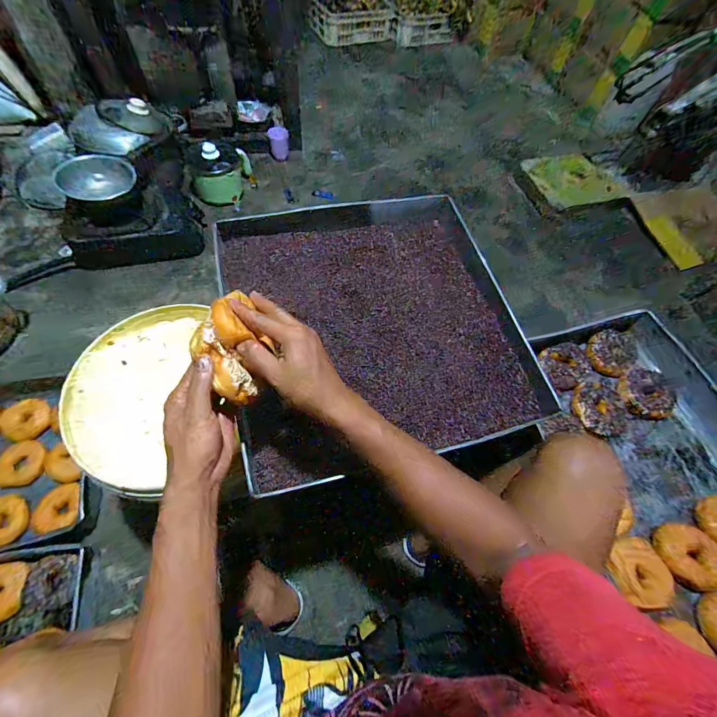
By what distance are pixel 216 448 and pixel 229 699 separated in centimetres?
29.6

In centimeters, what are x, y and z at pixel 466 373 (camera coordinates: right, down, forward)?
(17.5, 2.5, 56.5)

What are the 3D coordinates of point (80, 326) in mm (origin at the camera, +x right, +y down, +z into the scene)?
(-816, -95, 1022)

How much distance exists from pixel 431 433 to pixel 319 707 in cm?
34.3

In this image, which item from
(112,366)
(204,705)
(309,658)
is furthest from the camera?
(112,366)

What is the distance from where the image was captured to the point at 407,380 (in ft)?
1.79

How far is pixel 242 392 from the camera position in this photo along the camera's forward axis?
1.208ft

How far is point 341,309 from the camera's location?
58.9 cm

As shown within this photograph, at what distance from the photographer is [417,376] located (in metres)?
0.55

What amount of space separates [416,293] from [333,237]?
204 millimetres

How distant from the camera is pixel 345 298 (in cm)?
60.0

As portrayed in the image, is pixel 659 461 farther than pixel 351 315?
Yes

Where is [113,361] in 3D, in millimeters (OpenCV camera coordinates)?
(-402, 4, 571)

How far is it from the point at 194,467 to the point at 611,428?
0.71 meters

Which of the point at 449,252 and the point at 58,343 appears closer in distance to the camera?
the point at 449,252

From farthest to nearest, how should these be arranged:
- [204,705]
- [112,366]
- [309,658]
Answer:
[112,366] > [309,658] > [204,705]

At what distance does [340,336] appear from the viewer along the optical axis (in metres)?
0.57

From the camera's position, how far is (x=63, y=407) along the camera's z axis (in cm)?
52.0

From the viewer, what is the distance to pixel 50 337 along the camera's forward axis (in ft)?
3.18

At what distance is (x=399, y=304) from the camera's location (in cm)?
60.8

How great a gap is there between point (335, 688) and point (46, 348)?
1.09 metres

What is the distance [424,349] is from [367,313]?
0.11 metres

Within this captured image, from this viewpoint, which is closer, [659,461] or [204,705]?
[204,705]
